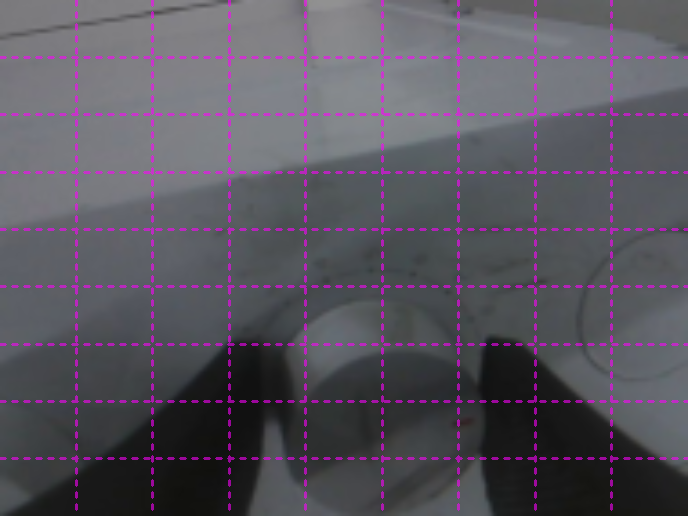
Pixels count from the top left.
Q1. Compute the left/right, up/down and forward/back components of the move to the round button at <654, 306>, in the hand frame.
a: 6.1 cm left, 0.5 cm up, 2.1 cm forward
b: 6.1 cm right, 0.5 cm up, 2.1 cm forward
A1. b: 6.1 cm right, 0.5 cm up, 2.1 cm forward

